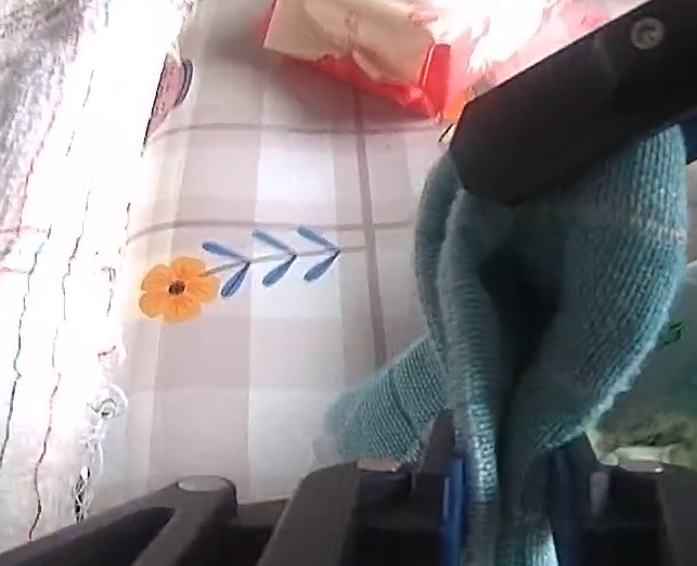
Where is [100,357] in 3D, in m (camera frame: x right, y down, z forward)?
(-0.088, 0.026, 0.276)

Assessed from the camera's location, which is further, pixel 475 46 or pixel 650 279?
pixel 475 46

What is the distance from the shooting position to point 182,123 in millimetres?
425

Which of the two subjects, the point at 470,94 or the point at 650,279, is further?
the point at 470,94

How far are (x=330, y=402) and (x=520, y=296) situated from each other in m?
0.180

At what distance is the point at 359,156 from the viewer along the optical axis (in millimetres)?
409

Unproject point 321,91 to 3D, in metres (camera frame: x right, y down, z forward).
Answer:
(-0.017, -0.107, 0.447)

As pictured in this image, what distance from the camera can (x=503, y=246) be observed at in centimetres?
13.5

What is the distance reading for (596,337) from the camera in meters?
0.123

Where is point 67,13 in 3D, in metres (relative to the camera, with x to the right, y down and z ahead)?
(-0.171, -0.153, 0.439)

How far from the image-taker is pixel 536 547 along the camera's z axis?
12.8 centimetres

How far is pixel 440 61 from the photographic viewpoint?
1.348 ft

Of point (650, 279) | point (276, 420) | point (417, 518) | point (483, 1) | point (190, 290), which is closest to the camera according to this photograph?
point (417, 518)

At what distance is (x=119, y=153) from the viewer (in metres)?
0.351

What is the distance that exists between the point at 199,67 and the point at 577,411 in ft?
1.274

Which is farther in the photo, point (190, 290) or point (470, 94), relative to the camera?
point (470, 94)

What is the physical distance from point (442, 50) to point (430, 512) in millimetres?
347

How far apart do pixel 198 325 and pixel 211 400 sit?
0.038 m

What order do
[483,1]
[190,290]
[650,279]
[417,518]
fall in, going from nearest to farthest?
1. [417,518]
2. [650,279]
3. [190,290]
4. [483,1]

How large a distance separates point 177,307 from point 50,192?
0.237ft

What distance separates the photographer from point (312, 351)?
325mm

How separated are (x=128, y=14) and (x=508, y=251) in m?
0.358

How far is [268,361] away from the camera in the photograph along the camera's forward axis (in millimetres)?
320
